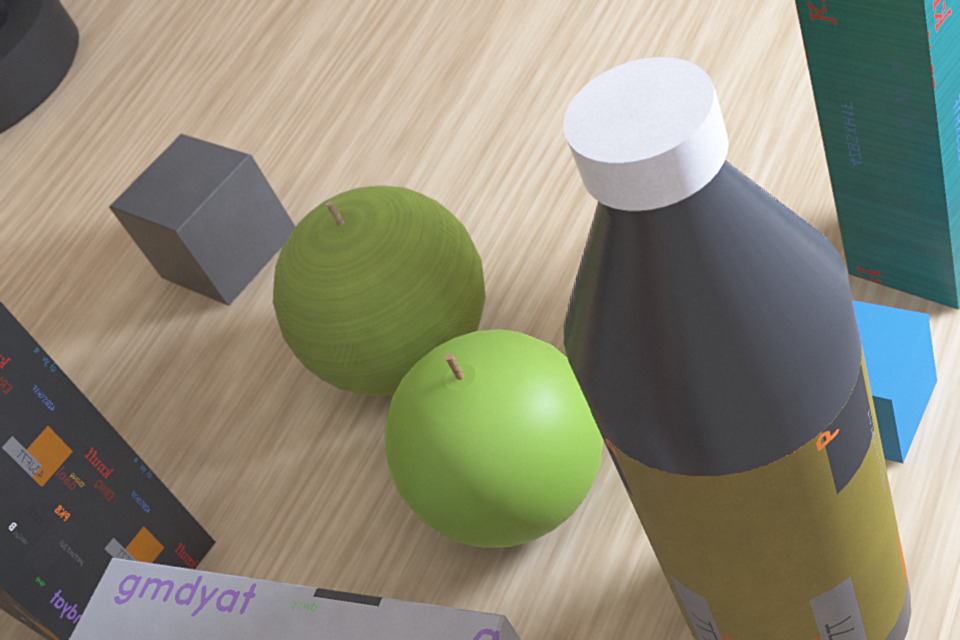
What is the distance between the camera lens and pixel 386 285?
1.489ft

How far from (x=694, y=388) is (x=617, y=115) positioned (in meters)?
0.06

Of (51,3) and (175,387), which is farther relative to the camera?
(51,3)

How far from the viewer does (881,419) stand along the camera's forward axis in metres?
0.40

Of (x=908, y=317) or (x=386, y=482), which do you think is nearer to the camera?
(x=908, y=317)

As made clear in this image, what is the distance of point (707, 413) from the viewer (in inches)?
10.91

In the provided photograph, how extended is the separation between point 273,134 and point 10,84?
175 millimetres

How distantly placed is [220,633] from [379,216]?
6.52 inches

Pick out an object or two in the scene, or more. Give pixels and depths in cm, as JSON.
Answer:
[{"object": "cube", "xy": [204, 217], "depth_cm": 54.8}]

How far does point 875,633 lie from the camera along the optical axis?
0.36m

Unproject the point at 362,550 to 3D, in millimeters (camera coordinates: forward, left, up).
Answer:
(462, 41, -81)

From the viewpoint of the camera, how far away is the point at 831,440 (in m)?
0.29

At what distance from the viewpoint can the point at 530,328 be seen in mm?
505

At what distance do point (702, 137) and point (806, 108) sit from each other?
0.30m

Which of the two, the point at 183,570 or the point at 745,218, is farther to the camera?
the point at 183,570

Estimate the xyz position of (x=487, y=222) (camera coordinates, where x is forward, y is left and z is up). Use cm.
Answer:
(55.2, -0.3, 4.1)

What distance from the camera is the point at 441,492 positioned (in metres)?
0.41

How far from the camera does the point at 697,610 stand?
35.3 centimetres
